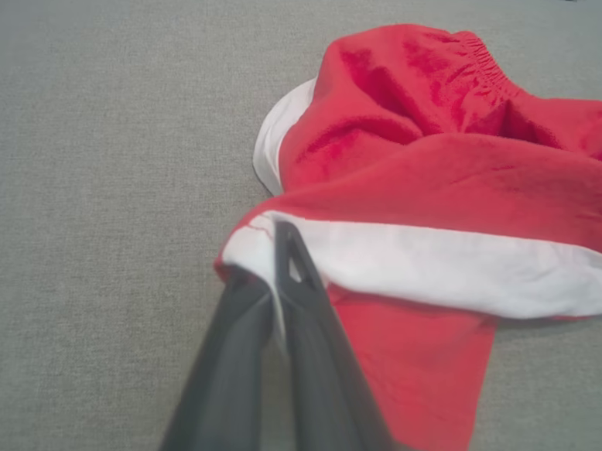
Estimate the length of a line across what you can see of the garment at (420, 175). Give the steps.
Physical size: about 17.3 cm
Edges: (318, 75), (563, 316)
Size in pixels = sqrt((563 - 318)^2 + (316 - 75)^2) = 344 px
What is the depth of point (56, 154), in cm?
22.6
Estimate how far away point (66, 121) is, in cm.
24.3
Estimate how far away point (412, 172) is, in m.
0.144
